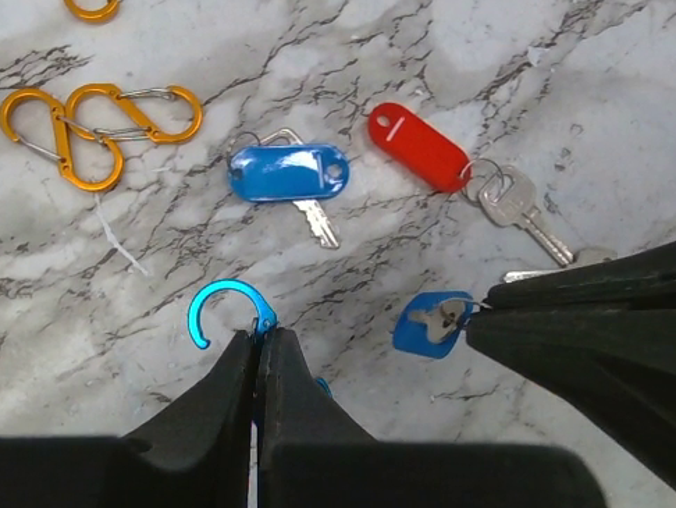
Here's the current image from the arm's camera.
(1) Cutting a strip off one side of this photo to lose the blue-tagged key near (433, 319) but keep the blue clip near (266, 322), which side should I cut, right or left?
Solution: Right
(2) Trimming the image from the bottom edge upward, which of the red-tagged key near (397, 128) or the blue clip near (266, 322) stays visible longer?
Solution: The red-tagged key
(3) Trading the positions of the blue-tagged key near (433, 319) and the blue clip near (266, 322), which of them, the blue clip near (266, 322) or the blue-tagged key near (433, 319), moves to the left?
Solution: The blue-tagged key
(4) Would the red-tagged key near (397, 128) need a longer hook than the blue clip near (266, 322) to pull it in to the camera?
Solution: Yes
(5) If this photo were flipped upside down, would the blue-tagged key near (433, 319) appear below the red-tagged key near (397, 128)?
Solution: No
